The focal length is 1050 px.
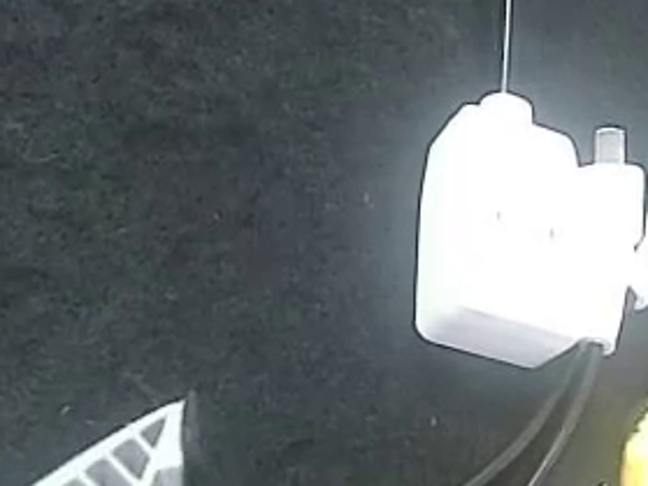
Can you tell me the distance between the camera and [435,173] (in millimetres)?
217

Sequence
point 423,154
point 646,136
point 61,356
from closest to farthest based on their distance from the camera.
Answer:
point 61,356, point 423,154, point 646,136

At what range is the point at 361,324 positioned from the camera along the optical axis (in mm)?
209

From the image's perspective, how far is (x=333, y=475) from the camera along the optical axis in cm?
19.3

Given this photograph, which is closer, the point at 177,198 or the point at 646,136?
the point at 177,198

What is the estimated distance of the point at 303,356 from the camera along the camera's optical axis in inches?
7.92

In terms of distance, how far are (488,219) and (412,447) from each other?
0.151 feet

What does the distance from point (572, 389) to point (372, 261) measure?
0.05m

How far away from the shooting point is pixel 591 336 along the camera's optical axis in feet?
0.68

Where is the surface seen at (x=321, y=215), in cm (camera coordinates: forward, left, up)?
(21.7, 0.0, 0.6)

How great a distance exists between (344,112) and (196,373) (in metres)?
0.07

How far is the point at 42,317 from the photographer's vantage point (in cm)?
18.5

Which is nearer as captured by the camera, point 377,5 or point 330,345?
point 330,345

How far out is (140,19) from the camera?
0.724ft

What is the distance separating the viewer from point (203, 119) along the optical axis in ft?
0.71

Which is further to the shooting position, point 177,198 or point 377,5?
point 377,5

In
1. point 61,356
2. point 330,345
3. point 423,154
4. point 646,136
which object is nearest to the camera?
point 61,356

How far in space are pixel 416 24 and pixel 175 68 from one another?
6.4 cm

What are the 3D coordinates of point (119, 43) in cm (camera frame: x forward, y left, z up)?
(21.6, 4.2, 4.1)

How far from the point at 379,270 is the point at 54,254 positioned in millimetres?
66

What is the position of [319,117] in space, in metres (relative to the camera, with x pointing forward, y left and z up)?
(0.228, 0.001, 0.027)

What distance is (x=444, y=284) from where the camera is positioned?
19.8cm

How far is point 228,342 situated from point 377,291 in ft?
0.11
